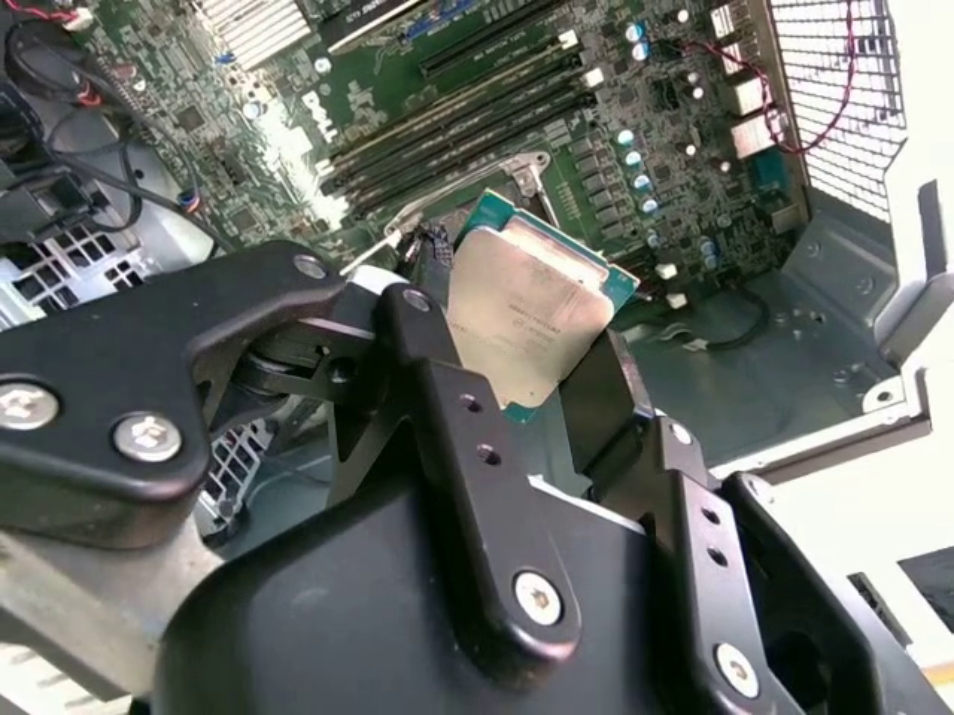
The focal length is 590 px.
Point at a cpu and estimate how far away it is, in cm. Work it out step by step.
Location: (529, 306)
Endpoints: (452, 268), (584, 352)
Apparent size = sqrt((584 - 452)^2 + (352 - 268)^2) = 156 px
Physical size: about 4.2 cm
Depth = focal length * physical size / apparent size = 590 * 4.2 / 156 = 15.9 cm
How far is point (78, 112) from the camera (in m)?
0.313
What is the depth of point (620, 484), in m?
0.120
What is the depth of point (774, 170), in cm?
31.6
